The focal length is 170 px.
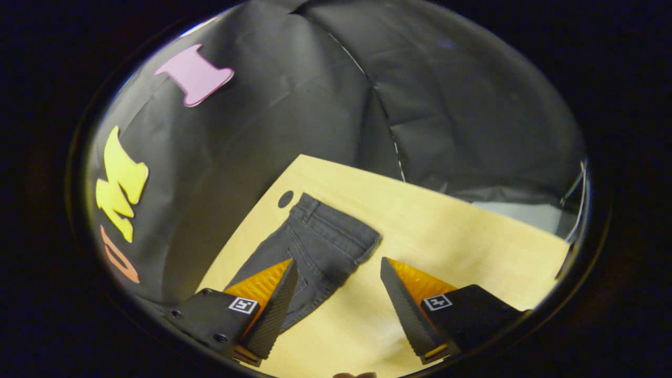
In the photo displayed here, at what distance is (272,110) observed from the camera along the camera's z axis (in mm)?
421

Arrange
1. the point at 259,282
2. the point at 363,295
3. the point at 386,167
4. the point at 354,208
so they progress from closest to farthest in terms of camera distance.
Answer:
the point at 259,282
the point at 363,295
the point at 354,208
the point at 386,167

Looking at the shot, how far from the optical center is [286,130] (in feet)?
1.560

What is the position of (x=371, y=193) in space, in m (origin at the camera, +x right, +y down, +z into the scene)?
(0.052, 0.001, 0.248)

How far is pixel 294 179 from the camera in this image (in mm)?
432

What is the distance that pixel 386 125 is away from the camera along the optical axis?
25.44 inches

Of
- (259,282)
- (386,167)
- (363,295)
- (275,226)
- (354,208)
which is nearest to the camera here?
(259,282)

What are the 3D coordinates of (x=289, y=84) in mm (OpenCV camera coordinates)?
(-147, -379, 402)

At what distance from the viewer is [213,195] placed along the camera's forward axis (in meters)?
0.402

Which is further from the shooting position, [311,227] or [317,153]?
[317,153]

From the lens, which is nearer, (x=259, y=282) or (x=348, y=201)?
(x=259, y=282)

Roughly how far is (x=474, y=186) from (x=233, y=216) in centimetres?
103.0

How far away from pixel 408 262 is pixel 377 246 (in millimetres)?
45

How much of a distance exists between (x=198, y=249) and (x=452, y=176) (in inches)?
43.70

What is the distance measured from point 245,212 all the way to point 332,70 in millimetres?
613

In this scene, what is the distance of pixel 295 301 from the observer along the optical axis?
6.98 inches

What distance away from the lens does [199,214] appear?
383mm

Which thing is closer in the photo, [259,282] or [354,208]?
[259,282]

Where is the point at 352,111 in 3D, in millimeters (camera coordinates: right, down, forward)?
(53, -322, 517)

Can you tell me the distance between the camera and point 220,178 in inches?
15.84

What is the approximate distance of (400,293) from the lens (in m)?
0.083

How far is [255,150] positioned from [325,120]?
0.249 metres

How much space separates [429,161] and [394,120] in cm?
27.2
